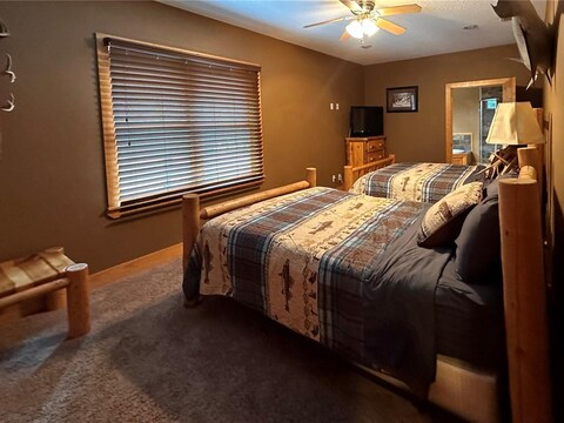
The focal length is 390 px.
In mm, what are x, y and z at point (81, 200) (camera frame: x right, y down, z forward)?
(-1566, -88, 3247)

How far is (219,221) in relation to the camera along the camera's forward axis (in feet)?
8.23

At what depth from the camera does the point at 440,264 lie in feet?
5.30

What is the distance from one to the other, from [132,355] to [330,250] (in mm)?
1225

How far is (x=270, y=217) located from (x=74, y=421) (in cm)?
141

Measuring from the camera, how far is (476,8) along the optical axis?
380 cm

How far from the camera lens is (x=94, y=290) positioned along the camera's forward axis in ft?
10.2

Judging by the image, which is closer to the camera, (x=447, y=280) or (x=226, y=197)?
(x=447, y=280)

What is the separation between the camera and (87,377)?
202cm

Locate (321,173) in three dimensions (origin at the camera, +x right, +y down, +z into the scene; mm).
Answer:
(647, -615, 6232)

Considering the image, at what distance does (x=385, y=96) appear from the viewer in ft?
22.6

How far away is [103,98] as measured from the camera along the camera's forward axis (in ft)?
10.8

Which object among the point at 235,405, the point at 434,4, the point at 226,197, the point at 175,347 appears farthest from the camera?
the point at 226,197

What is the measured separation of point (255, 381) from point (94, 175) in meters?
2.26

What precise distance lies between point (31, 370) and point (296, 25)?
13.2 feet

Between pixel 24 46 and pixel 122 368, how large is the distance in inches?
89.0

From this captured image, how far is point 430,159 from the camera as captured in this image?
21.5ft

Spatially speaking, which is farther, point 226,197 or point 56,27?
point 226,197

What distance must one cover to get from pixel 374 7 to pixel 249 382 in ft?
10.6

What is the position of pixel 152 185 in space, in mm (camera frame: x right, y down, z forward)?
(-1188, -245, 3747)

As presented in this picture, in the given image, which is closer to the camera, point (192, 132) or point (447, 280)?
point (447, 280)

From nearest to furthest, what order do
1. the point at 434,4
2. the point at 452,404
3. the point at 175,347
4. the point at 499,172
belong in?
the point at 452,404 → the point at 175,347 → the point at 499,172 → the point at 434,4

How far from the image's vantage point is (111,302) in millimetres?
2878
